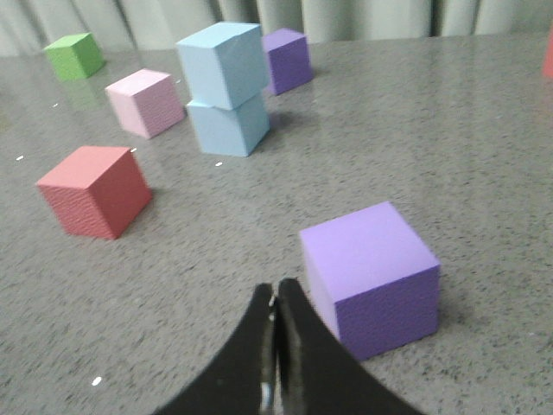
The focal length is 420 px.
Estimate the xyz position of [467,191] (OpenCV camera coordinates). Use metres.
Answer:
(0.160, -0.005, 0.355)

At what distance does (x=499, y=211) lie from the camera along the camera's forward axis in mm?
331

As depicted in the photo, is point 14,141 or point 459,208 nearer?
point 459,208

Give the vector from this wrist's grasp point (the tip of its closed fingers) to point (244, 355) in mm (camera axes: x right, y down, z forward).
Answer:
(-8, -3, -38)

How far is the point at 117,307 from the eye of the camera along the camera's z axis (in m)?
0.327

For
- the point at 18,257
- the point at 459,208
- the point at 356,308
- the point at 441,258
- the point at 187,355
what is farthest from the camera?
the point at 18,257

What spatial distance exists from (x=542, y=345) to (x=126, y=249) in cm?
31.6

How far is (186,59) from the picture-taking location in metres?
0.419

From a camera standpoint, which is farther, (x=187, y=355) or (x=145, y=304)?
(x=145, y=304)

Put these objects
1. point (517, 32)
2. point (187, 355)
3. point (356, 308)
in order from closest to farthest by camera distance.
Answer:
point (356, 308) < point (187, 355) < point (517, 32)

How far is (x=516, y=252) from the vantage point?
0.298 m

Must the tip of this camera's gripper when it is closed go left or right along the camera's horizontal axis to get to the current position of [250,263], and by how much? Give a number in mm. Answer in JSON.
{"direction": "left", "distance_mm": 22}

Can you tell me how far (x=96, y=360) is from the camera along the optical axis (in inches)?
11.52

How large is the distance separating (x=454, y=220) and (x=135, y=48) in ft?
2.434

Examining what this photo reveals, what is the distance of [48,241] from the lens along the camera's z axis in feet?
1.342

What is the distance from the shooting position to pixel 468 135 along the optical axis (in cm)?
41.7

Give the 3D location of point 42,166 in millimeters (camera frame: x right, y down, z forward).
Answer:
(-289, -39, 537)

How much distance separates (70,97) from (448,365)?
0.690 m

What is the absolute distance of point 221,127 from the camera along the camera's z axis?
451 millimetres

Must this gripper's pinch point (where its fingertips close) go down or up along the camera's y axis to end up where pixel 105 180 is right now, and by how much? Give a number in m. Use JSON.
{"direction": "up", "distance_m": 0.047}

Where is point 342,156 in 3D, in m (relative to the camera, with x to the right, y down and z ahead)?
(0.069, -0.042, 0.430)

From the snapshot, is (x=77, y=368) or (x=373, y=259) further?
(x=77, y=368)

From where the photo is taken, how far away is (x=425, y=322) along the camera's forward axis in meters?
0.252

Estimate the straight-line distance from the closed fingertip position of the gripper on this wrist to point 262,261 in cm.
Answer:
22.1

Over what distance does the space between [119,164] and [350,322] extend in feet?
0.848

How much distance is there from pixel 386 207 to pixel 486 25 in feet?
1.547

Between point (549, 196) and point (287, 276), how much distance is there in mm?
213
